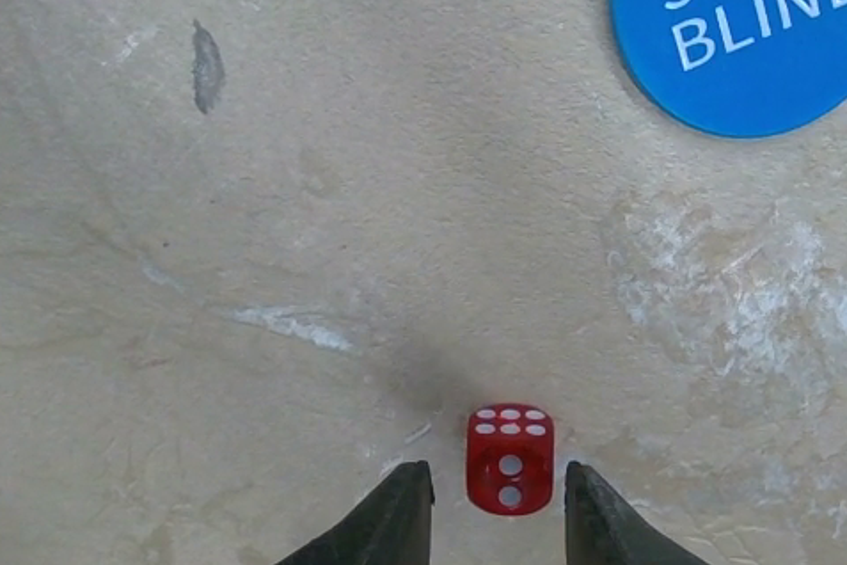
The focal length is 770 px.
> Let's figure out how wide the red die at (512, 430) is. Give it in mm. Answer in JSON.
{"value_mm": 16}
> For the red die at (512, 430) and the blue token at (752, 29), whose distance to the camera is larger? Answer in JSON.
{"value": "red die"}
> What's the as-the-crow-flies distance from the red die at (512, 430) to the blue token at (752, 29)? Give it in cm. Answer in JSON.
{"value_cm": 8.3}
